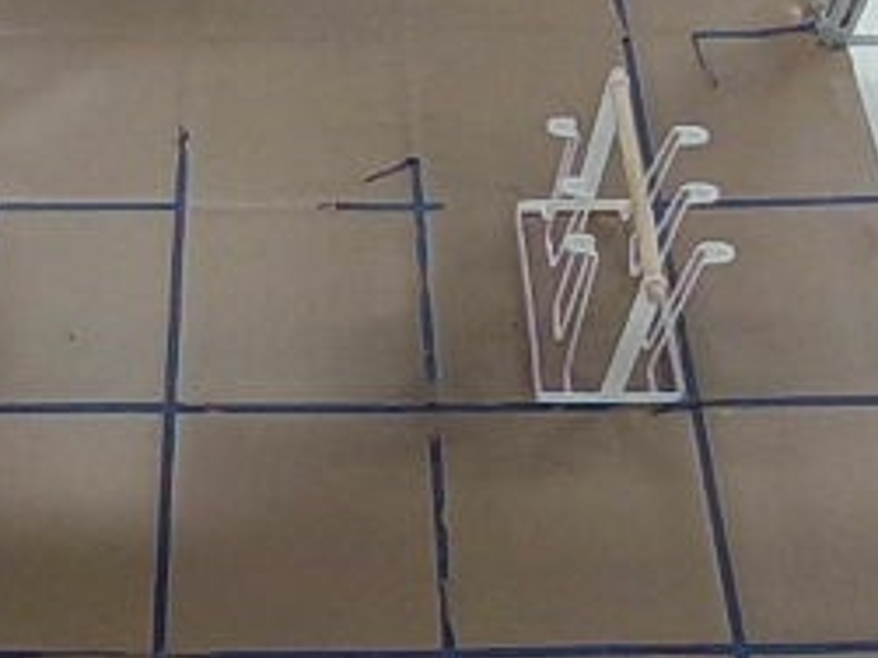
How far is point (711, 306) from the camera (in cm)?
123.0
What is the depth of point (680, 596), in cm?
108.3
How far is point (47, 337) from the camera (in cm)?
122.4
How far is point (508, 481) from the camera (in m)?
1.145
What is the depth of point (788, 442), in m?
1.156
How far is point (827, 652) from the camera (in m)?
1.058
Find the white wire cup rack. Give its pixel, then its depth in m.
(603, 285), 1.247 m
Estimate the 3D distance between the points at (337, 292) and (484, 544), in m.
0.296
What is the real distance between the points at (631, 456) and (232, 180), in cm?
48.7
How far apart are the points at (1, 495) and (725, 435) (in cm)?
64.9
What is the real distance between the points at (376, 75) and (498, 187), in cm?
20.3
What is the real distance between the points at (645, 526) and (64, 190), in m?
0.660
